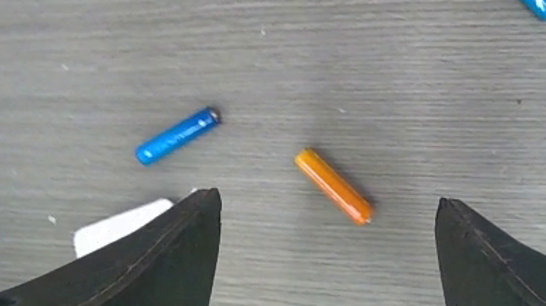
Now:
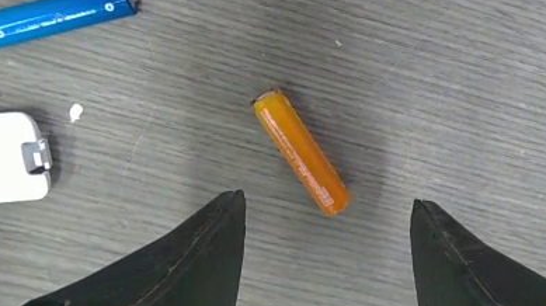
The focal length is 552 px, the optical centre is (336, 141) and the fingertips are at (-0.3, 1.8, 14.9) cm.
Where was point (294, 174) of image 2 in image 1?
[335, 205]
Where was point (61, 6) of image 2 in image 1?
[178, 130]
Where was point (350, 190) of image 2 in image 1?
[374, 207]
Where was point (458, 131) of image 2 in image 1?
[440, 148]
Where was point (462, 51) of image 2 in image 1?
[425, 93]
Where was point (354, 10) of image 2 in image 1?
[347, 87]
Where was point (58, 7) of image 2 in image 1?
[176, 131]
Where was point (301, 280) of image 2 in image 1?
[359, 283]
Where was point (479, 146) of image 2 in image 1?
[460, 155]
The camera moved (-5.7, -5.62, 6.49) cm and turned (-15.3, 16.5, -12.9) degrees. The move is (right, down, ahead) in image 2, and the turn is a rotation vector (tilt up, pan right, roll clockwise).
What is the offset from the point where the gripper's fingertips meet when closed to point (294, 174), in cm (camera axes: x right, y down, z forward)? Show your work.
Match in image 1: (335, 205)
Lens distortion: small
Without the rotation = (335, 205) rotated by (15.3, -16.5, 12.9) degrees = (173, 36)
Shift in y = 36 - 174 = -138 px
Pixels from centre = 36 - 141 = -105 px
Depth = (focal length · move down - pixels from centre · move ahead) / shift = (552 · (-5.62) - (-105) · 6.49) / (-138) = (-3102.24 - (-681.45)) / (-138) = -2420.79 / (-138) = 17.5 cm
Right of the camera = (x - centre x) · depth / focal length = (294 - 336) · 17.5 / 552 = -1.3 cm
Down from the camera = (y - centre y) · depth / focal length = (174 - 141) · 17.5 / 552 = 1.0 cm
From the fingertips = (right, down, depth) - fingertips = (-1.3, 1.0, 17.5) - (-0.3, 1.8, 14.9) = (-1.0, -0.8, 2.6) cm
If I closed now, would that point be between the fingertips? no
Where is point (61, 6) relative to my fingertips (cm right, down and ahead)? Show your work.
Match in image 1: (178, 130)
Lens distortion: small
Without the rotation = (178, 130) rotated by (15.3, -16.5, 12.9) degrees = (-3, -98)
Shift in y = -98 - 6 = -104 px
Pixels from centre = -98 - 141 = -239 px
Depth = (focal length · move down - pixels from centre · move ahead) / shift = (552 · (-5.62) - (-239) · 6.49) / (-104) = (-3102.24 - (-1551.11)) / (-104) = -1551.13 / (-104) = 14.9 cm
Right of the camera = (x - centre x) · depth / focal length = (61 - 336) · 14.9 / 552 = -7.4 cm
Down from the camera = (y - centre y) · depth / focal length = (6 - 141) · 14.9 / 552 = -3.6 cm
From the fingertips = (right, down, depth) - fingertips = (-7.4, -3.6, 14.9) - (-0.3, 1.8, 14.9) = (-7.1, -5.4, 0.0) cm
If I closed now, would that point be between the fingertips? no
